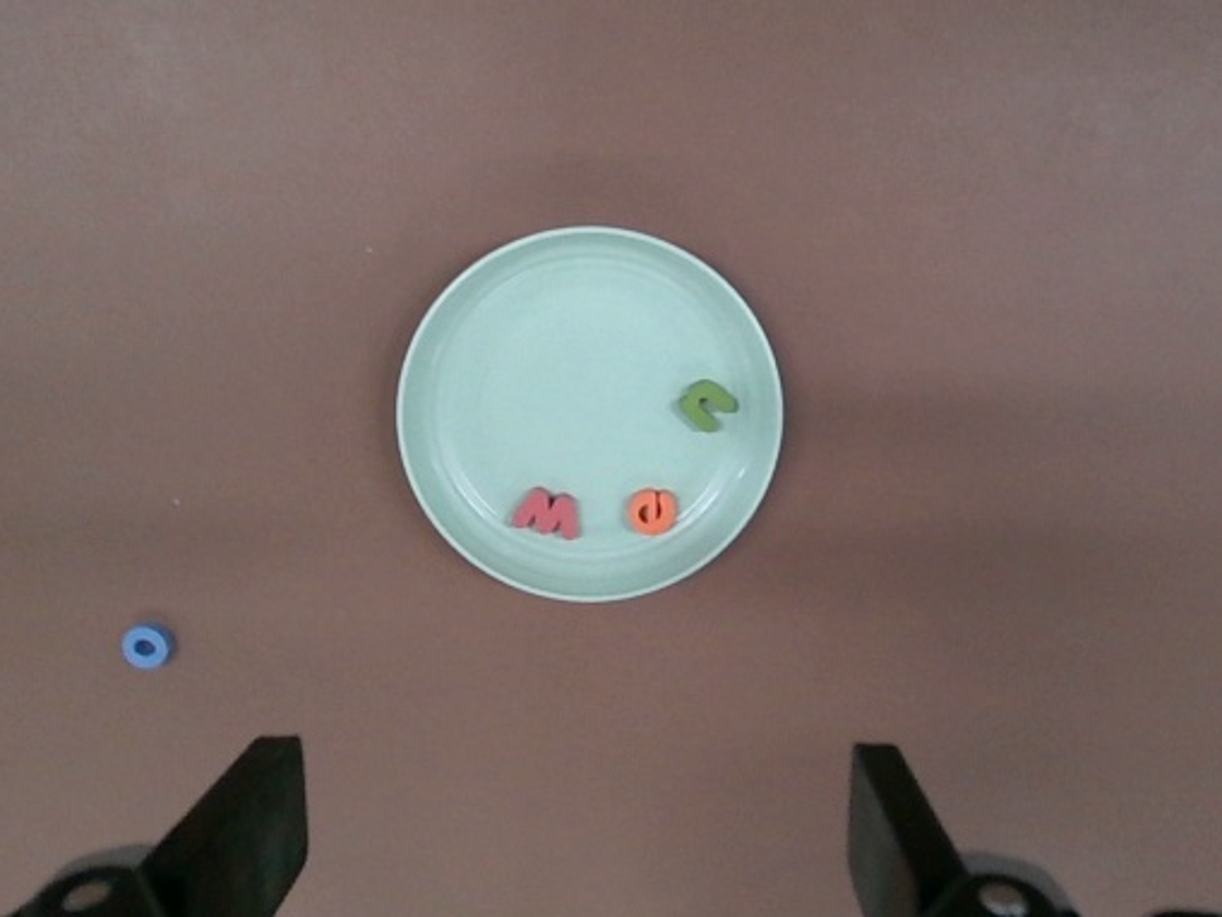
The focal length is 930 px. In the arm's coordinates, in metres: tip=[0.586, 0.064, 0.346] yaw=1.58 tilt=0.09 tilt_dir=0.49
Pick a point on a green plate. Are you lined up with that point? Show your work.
Green plate: pixel (548, 361)
Spot straight below the gripper: (592, 413)
Error right in the image ≈ -0.023 m
Error up in the image ≈ 0.029 m
Image right, in the arm's axes = (cos(yaw), sin(yaw)) = (cos(1.58), sin(1.58)) = (-0.009, 1.000)
Image up, in the arm's axes = (-sin(yaw), cos(yaw)) = (-1.000, -0.009)
Move = error right * image right + error up * image up = -0.023 * (-0.009, 1.000) + 0.029 * (-1.000, -0.009) = (-0.029, -0.023) m
Target = tip + move = (0.586, 0.064) + (-0.029, -0.023) = (0.557, 0.041) m
Length of the move = sqrt((-0.029)^2 + (-0.023)^2) = 0.037 m
Lined up (within 0.02 m)? 0.037 >= 0.02, so no
